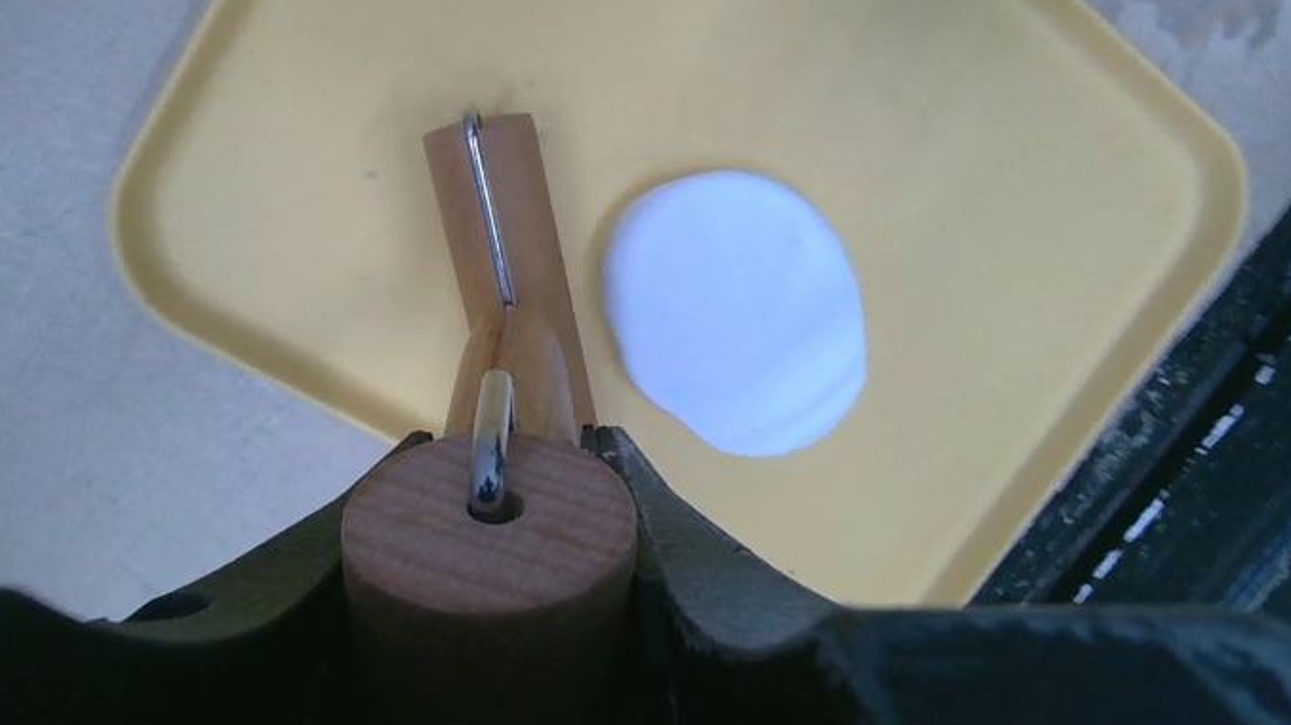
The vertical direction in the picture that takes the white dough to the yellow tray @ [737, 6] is up.
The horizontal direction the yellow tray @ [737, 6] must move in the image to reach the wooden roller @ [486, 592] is left.
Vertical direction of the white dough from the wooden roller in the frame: up
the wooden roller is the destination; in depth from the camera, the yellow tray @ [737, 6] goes closer
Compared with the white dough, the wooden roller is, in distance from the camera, closer.
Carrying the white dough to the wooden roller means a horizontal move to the left in the frame.
